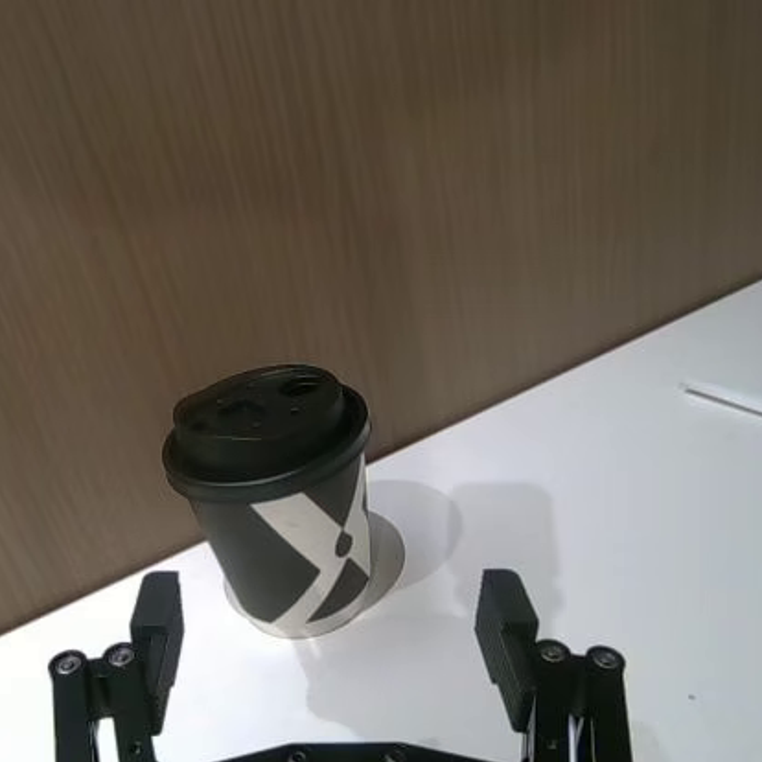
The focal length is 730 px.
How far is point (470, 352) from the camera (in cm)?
43.9
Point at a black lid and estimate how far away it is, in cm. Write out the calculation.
Position in the image: (262, 433)
Edge pixels: (165, 458), (365, 408)
Apparent size = sqrt((365 - 165)**2 + (458 - 408)**2) = 206 px
True size ~ 8.3 cm
Distance from the camera = focal length * true size / apparent size = 730 * 8.3 / 206 = 29.4 cm
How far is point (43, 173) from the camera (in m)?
0.305
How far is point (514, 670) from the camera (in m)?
0.139
